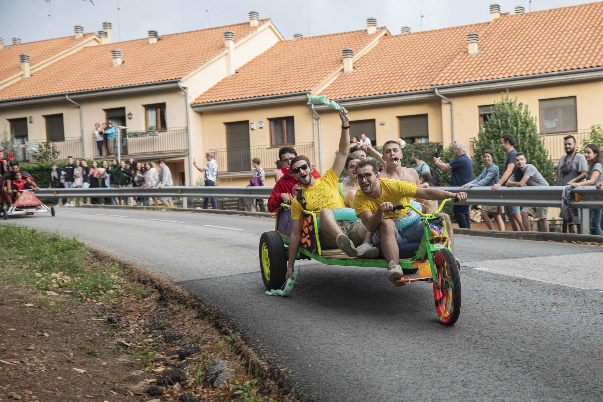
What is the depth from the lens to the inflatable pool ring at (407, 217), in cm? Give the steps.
Edge pixels: (419, 203), (398, 230)
True span across the line of sight ≈ 33.0 cm
Apparent span = √((419 - 398)² + (230 - 203)²) = 34 px
Focal length ≈ 660 px
Depth = focal length × true span / apparent span = 660 × 33.0 / 34 = 640.6 cm
